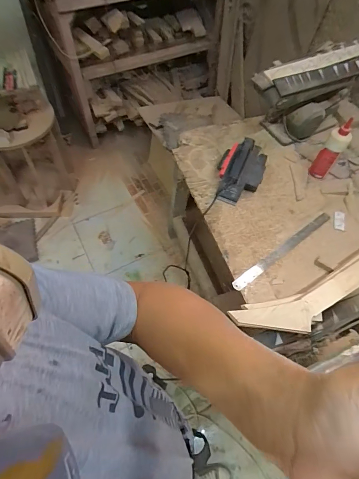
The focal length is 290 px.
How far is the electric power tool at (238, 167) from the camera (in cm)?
99.0
